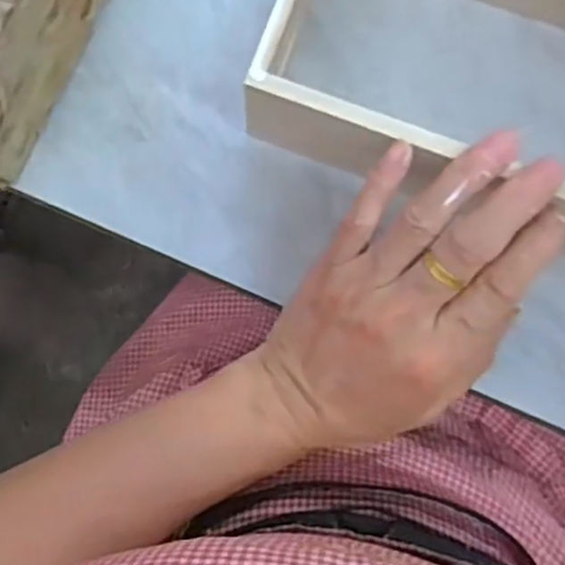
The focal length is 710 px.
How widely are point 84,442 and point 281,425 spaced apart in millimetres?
94

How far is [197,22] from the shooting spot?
15.86 inches

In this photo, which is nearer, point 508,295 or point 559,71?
point 508,295

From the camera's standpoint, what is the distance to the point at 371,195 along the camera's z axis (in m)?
0.317

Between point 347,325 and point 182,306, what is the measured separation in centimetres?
21.7

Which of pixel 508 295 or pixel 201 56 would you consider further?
pixel 201 56

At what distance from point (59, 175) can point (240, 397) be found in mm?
167

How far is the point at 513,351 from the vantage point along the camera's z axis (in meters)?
0.398

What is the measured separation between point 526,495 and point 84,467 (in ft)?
0.848

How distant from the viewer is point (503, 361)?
0.398m

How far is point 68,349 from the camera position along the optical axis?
3.396 ft

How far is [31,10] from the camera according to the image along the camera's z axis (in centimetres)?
31.3

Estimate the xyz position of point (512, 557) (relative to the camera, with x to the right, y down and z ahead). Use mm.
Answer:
(114, 138, 380)

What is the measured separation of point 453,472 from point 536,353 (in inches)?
3.16

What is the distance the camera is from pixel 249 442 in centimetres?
33.7

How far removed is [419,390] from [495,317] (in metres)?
0.044

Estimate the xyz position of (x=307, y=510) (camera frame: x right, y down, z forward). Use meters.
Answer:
(0.011, 0.115, 0.367)

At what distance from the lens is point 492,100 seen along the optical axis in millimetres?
406

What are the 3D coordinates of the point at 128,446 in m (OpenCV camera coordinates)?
(-0.074, 0.078, 0.333)

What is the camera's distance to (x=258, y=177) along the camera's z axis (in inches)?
15.85
